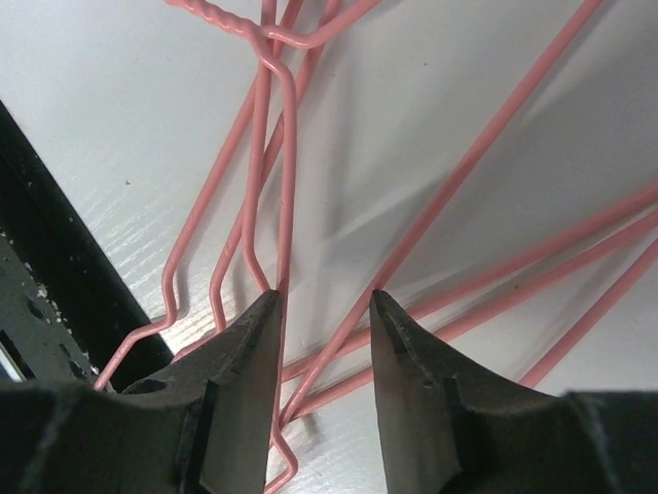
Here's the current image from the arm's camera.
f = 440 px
[request] Depth comparison between the surface at (444, 279) and the surface at (345, 431): which is farther?
[reply] the surface at (345, 431)
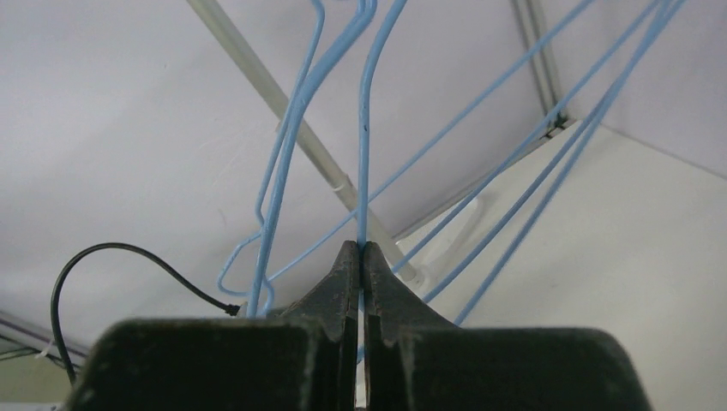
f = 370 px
[request] Depth comparison between the surface at (63, 175) and the surface at (25, 18): which is farther?
[reply] the surface at (63, 175)
